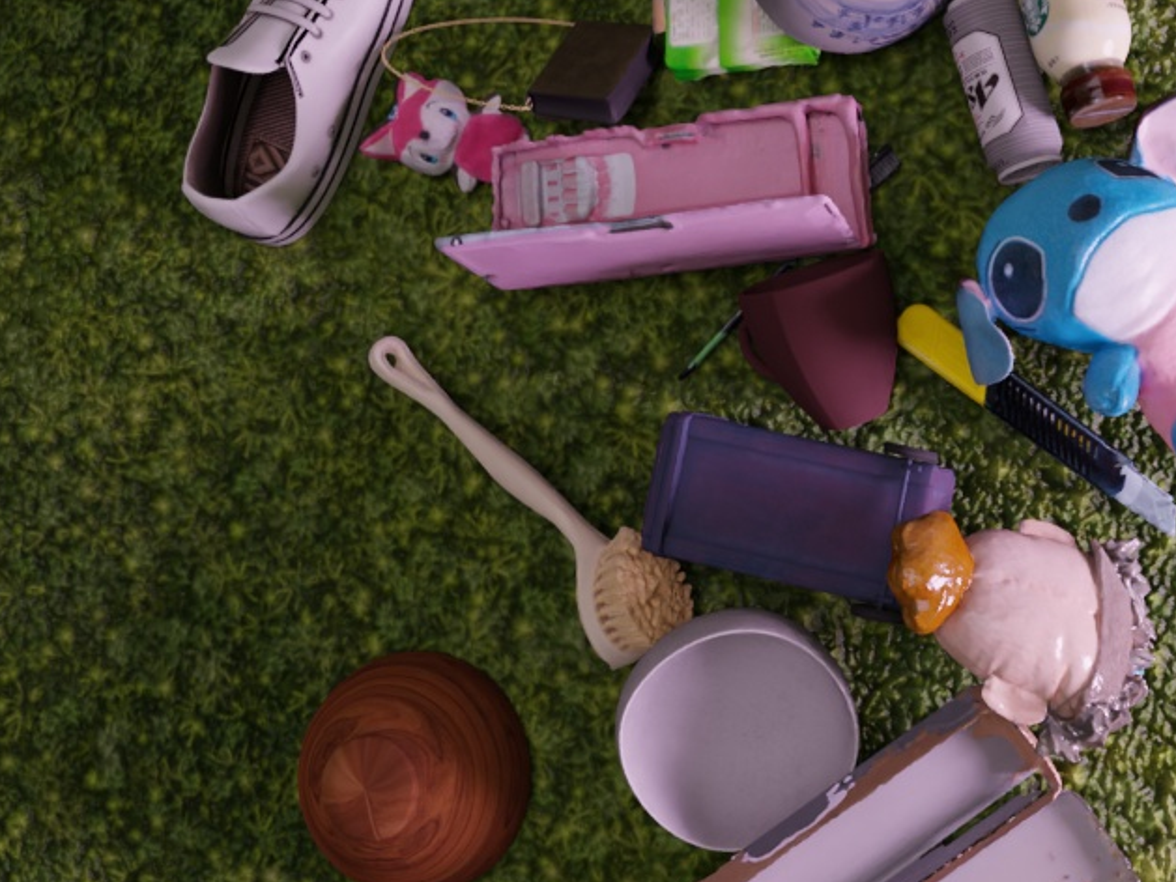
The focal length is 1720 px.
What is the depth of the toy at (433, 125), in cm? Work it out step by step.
Edge pixels: (396, 88), (527, 136)
Physical size across the line of sight ≈ 8.6 cm
Apparent size = √((527 − 396)² + (136 − 88)²) = 140 px
Depth = focal length × physical size / apparent size = 1720 × 8.6 / 140 = 105.7 cm
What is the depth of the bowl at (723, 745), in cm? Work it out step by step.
Edge pixels: (636, 799), (830, 655)
Physical size across the line of sight ≈ 13.5 cm
Apparent size = √((830 − 636)² + (799 − 655)²) = 242 px
Depth = focal length × physical size / apparent size = 1720 × 13.5 / 242 = 96.0 cm
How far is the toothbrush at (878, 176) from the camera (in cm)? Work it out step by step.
Edge pixels: (897, 154), (678, 375)
Physical size across the line of sight ≈ 18.5 cm
Apparent size = √((897 − 678)² + (375 − 154)²) = 311 px
Depth = focal length × physical size / apparent size = 1720 × 18.5 / 311 = 102.3 cm
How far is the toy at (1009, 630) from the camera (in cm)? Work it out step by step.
Edge pixels: (890, 586), (1150, 586)
Physical size across the line of sight ≈ 13.7 cm
Apparent size = 1150 − 890 = 260 px
Depth = focal length × physical size / apparent size = 1720 × 13.7 / 260 = 90.6 cm
